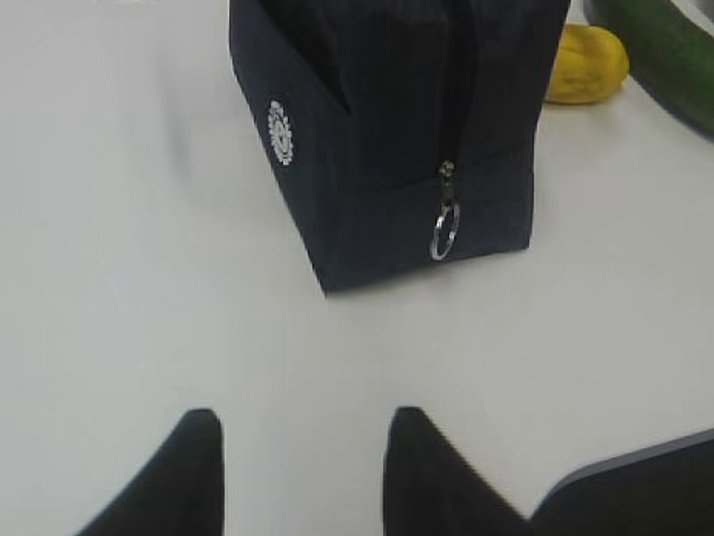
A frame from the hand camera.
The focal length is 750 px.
In this gripper-camera view, which is farther from the fingertips: the white round logo or the bag at pixel x=396, y=40? white round logo
Is the hand placed to the right of the cucumber? no
After a forward step of 69 cm, would the gripper's fingertips sit beyond the cucumber? yes
Retreating from the cucumber: gripper down or up in the image? down
